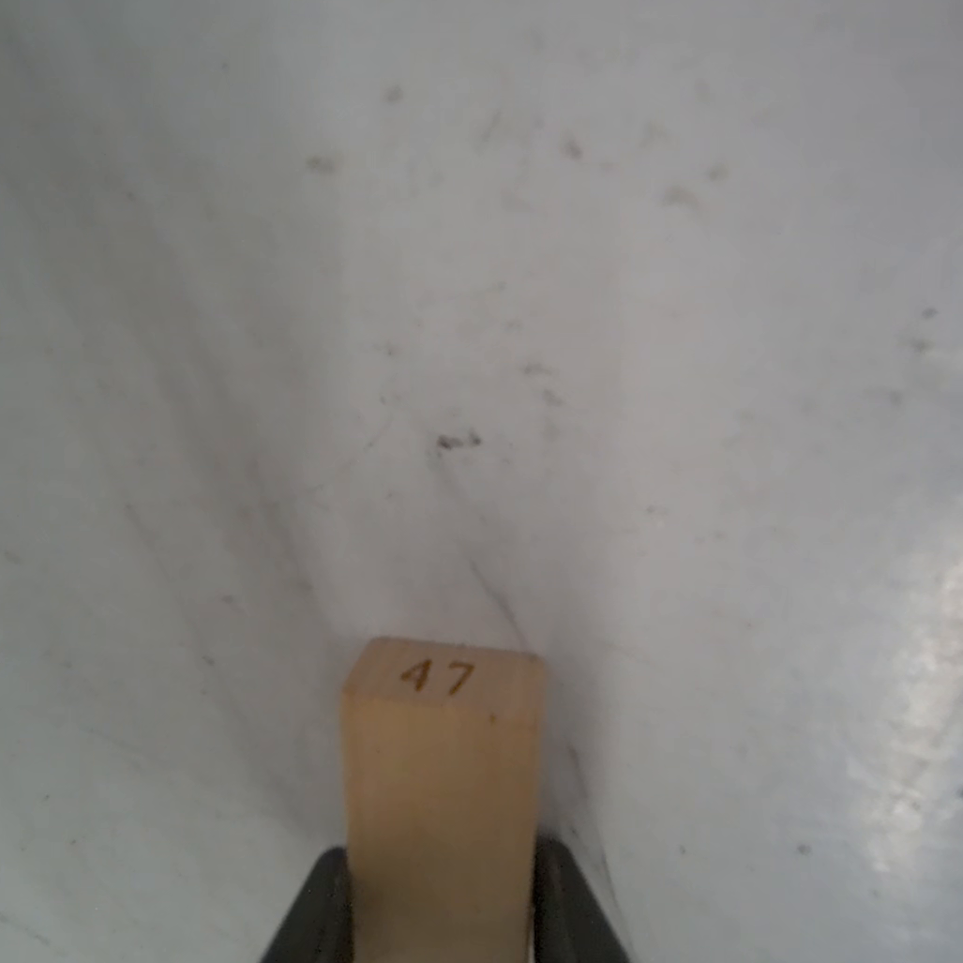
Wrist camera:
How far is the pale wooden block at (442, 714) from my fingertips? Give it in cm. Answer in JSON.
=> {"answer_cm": 3.7}
